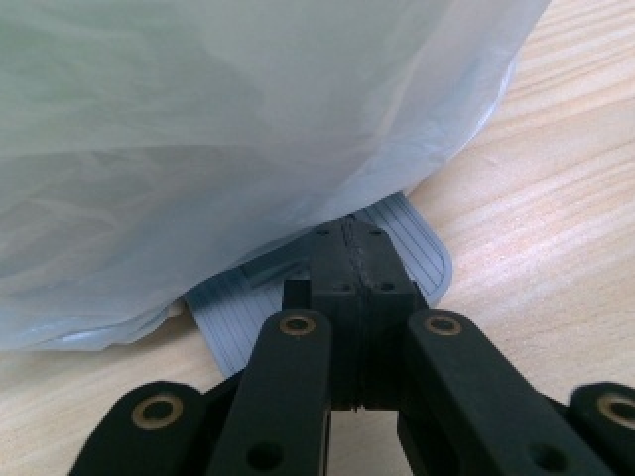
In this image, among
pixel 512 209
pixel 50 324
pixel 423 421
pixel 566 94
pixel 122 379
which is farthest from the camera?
pixel 566 94

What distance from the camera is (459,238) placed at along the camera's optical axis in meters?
0.14

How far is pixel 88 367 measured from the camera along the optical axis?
0.406 ft

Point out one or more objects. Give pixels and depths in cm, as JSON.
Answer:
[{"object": "grey pedal", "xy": [405, 233], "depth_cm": 12.6}]

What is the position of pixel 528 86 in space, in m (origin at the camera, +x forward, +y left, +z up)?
(0.189, -0.092, 0.066)

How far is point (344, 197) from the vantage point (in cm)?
10.3

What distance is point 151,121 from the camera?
0.06 metres

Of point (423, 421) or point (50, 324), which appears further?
point (50, 324)

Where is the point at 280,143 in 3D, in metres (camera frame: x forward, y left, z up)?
(0.071, 0.006, 0.016)

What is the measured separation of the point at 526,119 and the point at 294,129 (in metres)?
0.14

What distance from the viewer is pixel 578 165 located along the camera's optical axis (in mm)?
157

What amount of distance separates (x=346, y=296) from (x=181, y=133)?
38mm

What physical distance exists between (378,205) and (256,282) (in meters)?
0.04

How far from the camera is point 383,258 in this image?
9.0 cm

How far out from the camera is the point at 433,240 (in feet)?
0.42

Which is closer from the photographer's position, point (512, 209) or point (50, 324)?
point (50, 324)

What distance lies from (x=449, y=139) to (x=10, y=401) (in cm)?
14.0

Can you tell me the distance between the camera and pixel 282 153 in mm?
74
